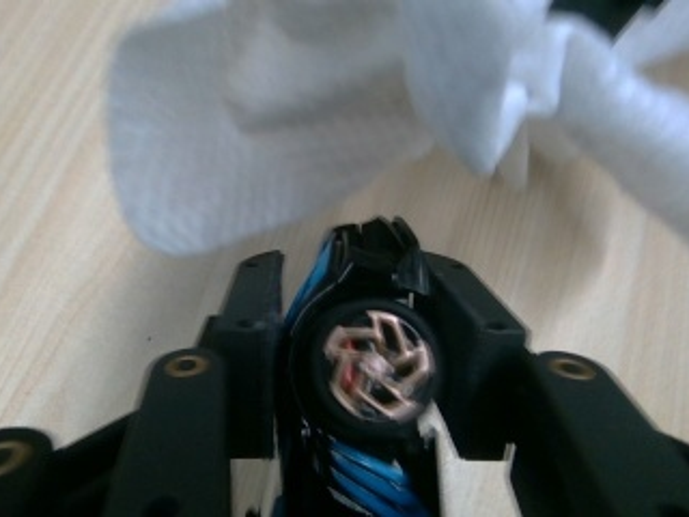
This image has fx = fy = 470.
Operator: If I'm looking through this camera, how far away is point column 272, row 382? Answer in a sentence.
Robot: It's roughly 7.5 centimetres from the lens.
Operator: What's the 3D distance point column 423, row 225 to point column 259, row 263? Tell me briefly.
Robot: roughly 6.9 centimetres
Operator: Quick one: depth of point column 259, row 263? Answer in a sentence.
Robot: It's 9.8 centimetres away.
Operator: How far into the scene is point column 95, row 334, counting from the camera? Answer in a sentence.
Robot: The depth is 13.5 centimetres.
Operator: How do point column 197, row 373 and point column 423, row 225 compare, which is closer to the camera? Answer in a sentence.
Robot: Point column 197, row 373 is nearer.
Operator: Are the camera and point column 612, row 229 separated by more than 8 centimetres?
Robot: Yes.
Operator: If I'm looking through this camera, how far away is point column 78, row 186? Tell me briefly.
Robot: Looks like 14.6 centimetres.
